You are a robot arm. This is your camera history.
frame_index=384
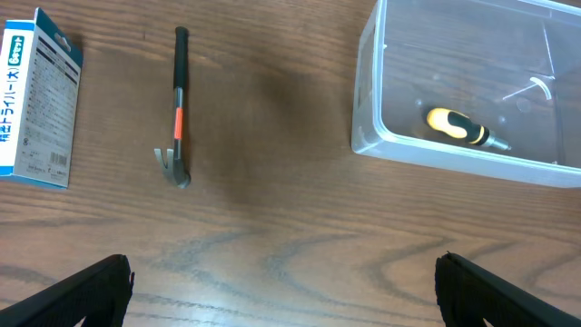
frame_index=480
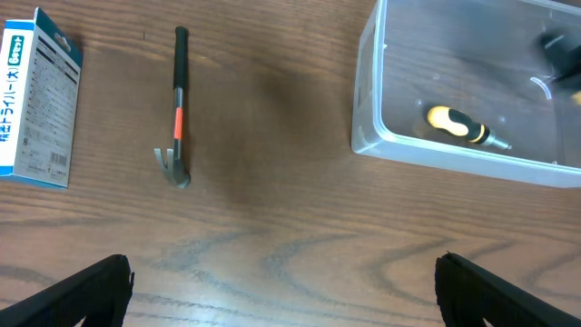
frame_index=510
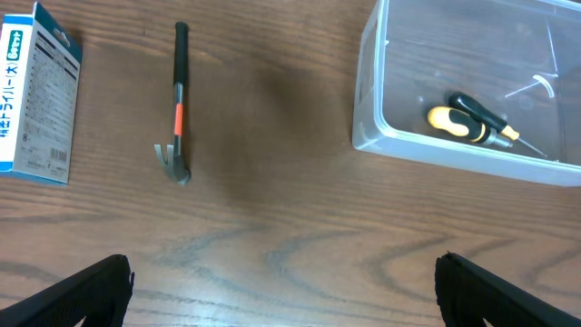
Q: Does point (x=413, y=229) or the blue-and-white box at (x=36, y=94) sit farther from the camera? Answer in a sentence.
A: For point (x=413, y=229) versus the blue-and-white box at (x=36, y=94), the deeper object is point (x=413, y=229).
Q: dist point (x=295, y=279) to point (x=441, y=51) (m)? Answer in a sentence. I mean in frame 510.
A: The straight-line distance between point (x=295, y=279) and point (x=441, y=51) is 0.345 metres.
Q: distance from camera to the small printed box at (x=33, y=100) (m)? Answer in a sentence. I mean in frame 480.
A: The small printed box at (x=33, y=100) sits 0.244 metres from the camera.
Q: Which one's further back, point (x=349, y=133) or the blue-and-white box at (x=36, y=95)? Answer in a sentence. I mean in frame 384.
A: Of point (x=349, y=133) and the blue-and-white box at (x=36, y=95), the more remote from the camera is point (x=349, y=133).
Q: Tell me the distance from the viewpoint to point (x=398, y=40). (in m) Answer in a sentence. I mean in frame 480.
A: The estimated depth of point (x=398, y=40) from the camera is 0.389 metres.
